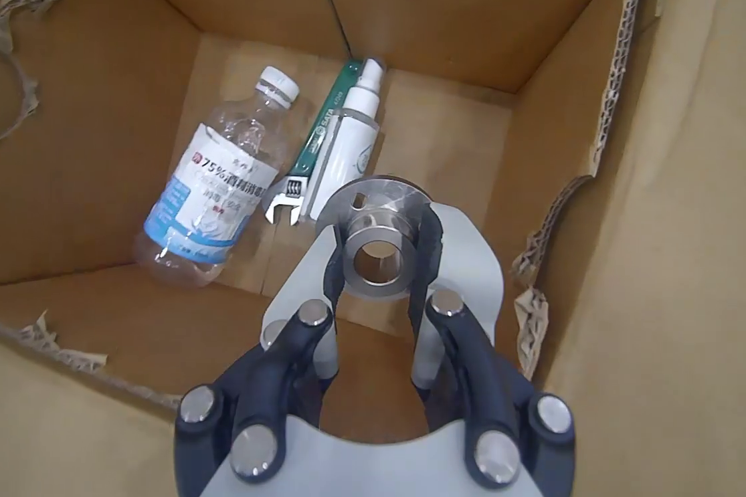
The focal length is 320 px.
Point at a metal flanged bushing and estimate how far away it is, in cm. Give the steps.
Location: (375, 215)
Opposite edges: (356, 294), (381, 176)
Apparent size = √((381 − 356)² + (294 − 176)²) = 121 px
Real size ≈ 5.1 cm
Depth = focal length × real size / apparent size = 320 × 5.1 / 121 = 13.5 cm
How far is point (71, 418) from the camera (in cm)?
12.9
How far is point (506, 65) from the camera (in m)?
0.224
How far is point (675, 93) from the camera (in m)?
0.106
